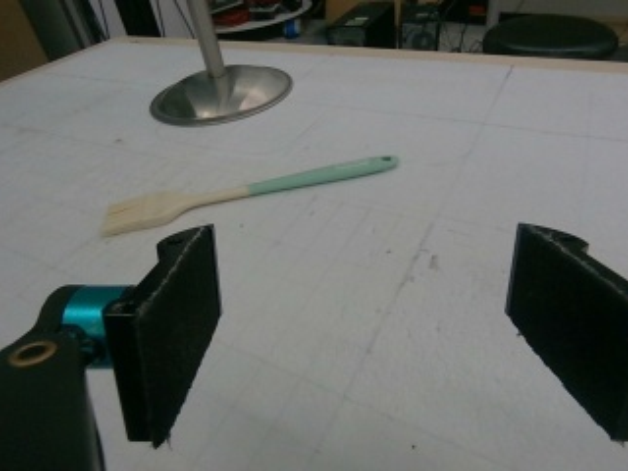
Input: Could you estimate how far the spot at pixel [328, 397] is from the camera? Roughly is fine.
Output: Roughly 17 centimeters.
Input: How long would a straight line from the spot at pixel [503, 169] to the spot at pixel [124, 118] be? Roughly is fine.
Output: Roughly 35 centimeters.
Input: Which is further off, the spot at pixel [564, 401] or the spot at pixel [381, 210]?
Output: The spot at pixel [381, 210].
Input: Given the spot at pixel [503, 169] and the spot at pixel [124, 118], return the one farther from the camera.
Output: The spot at pixel [124, 118].
Input: how far between the spot at pixel [244, 238] and the spot at pixel [564, 401]
Roughly is fine.
Output: Roughly 18 centimeters.
Input: Which has more distance from the camera: the spot at pixel [244, 238] or the spot at pixel [161, 297]?
Output: The spot at pixel [244, 238].
Input: Not the pixel distance, the real one: how far is the spot at pixel [328, 397] from the spot at pixel [161, 297]? Roughly is fine.
Output: Roughly 12 centimeters.
